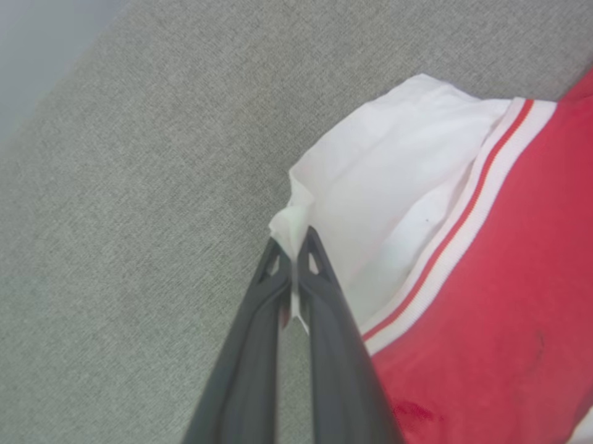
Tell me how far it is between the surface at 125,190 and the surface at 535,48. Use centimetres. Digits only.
22.8
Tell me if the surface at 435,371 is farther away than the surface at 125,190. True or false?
false
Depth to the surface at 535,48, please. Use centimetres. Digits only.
14.1
